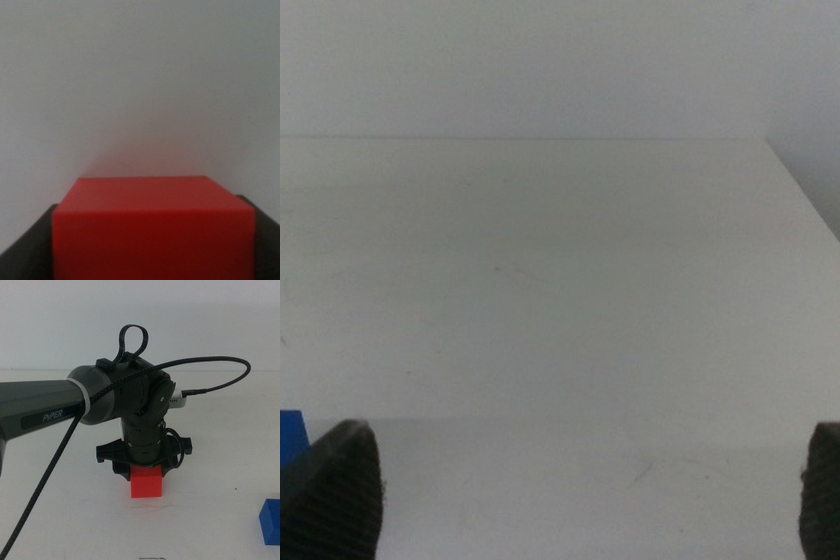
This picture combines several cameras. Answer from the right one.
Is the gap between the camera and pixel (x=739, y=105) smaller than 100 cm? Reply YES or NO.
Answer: YES.
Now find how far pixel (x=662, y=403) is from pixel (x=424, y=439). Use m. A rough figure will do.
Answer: Straight line: 0.12 m.
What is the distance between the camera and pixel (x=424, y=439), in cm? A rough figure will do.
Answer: It's about 32 cm away.
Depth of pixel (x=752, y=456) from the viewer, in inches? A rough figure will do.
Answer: 12 in or so.
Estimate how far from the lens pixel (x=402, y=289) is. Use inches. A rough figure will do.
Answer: Looks like 17 in.
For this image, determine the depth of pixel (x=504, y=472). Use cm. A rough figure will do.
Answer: About 31 cm.
